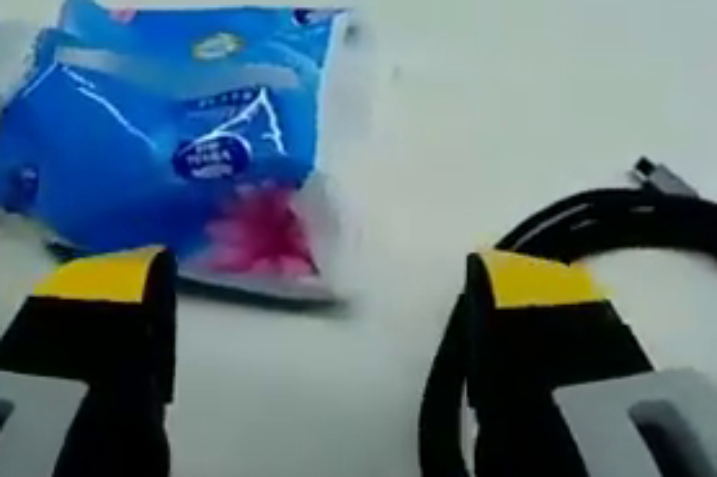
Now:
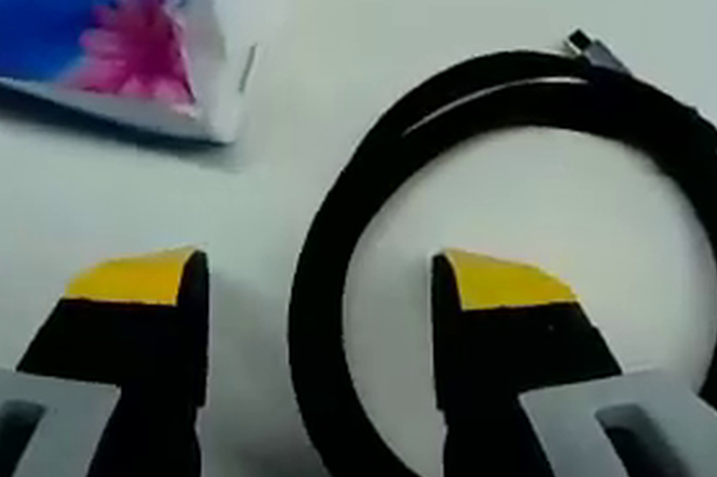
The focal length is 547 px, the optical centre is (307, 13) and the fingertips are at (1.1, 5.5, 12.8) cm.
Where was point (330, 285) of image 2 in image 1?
[449, 407]
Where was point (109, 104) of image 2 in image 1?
[237, 279]
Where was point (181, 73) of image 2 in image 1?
[304, 252]
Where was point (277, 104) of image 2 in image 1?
[385, 261]
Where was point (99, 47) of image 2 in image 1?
[225, 235]
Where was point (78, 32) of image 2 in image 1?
[204, 222]
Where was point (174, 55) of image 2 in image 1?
[294, 236]
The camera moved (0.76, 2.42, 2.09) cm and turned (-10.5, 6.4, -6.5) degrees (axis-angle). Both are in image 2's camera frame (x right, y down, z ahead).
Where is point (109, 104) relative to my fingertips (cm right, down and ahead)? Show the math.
Same point in image 1: (237, 279)
Lens distortion: too large to triangulate
Depth ~ 13.8 cm
Right of the camera ~ -5.3 cm
Down from the camera ~ 2.4 cm
Offset = (right, down, depth) - fingertips = (-5.3, 2.4, 13.8) - (1.1, 5.5, 12.8) = (-6.4, -3.1, 1.0) cm
If I closed now, would that point be between the fingertips? no
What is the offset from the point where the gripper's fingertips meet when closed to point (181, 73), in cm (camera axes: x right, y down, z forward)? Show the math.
Same point in image 1: (304, 252)
Lens distortion: too large to triangulate
Depth ~ 13.4 cm
Right of the camera = (x - centre x) * depth / focal length = (181 - 307) * 13.4 / 547 = -3.1 cm
Down from the camera = (y - centre y) * depth / focal length = (73 - 13) * 13.4 / 547 = 1.5 cm
Offset = (right, down, depth) - fingertips = (-3.1, 1.5, 13.4) - (1.1, 5.5, 12.8) = (-4.2, -4.0, 0.6) cm
If I closed now, would that point be between the fingertips? no
